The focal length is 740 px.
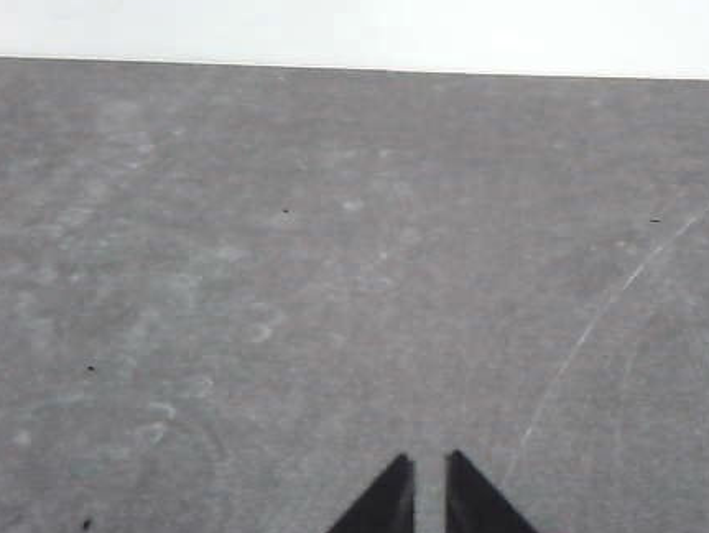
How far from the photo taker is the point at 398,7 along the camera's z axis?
0.67 m

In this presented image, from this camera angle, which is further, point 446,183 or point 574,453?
point 446,183

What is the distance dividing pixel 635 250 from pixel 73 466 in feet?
1.01

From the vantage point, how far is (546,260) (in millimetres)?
407

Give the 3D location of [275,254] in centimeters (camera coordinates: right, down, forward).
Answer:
(-4.3, -0.7, 41.7)

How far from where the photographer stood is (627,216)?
45.2cm

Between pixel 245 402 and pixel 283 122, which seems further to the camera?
pixel 283 122

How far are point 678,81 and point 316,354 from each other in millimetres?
515

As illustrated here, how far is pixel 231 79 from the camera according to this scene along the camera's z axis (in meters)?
0.68

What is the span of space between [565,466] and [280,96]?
452mm

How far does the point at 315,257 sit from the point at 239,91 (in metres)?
0.29

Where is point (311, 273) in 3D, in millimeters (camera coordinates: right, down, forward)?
(-23, 4, 398)

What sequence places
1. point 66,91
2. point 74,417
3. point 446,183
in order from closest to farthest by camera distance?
point 74,417
point 446,183
point 66,91

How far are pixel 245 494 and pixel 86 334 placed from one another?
0.13 m

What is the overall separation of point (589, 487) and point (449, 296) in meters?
0.14

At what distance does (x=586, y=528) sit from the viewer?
0.25 meters

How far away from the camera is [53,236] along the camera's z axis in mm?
435

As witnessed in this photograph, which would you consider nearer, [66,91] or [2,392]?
[2,392]

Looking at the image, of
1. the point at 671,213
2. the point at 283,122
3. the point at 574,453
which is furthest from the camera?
the point at 283,122

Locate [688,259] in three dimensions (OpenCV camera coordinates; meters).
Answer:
(0.189, -0.005, 0.407)

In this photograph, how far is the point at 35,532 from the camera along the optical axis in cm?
25.7

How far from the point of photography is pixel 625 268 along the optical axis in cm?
39.9

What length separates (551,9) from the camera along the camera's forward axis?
0.66m
